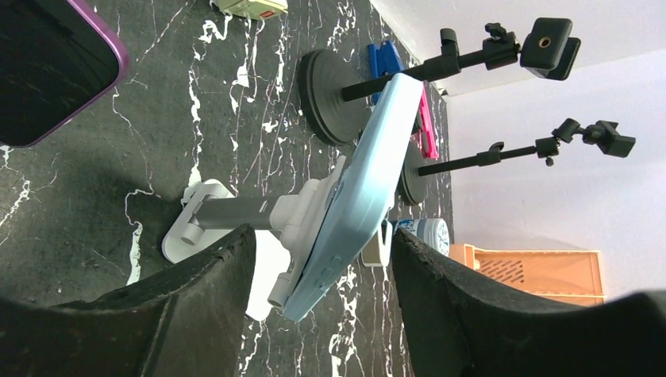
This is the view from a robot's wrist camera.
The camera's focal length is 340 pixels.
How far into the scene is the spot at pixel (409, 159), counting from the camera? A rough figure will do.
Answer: About 0.57 m.
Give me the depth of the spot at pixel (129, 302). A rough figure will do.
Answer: About 0.07 m.
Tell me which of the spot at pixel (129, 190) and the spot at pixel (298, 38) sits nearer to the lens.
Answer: The spot at pixel (129, 190).
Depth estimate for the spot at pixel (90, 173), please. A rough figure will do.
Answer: About 0.19 m.
